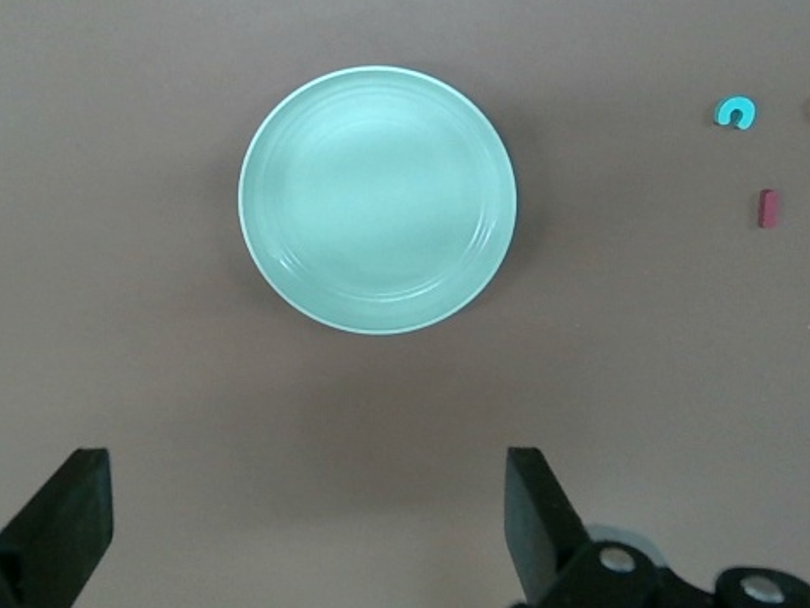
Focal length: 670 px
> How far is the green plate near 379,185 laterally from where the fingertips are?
Looks like 2.9 centimeters to the right.
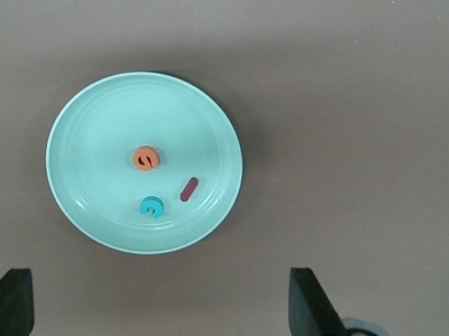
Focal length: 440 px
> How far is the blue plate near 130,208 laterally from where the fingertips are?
Looks like 5.4 centimeters to the left.
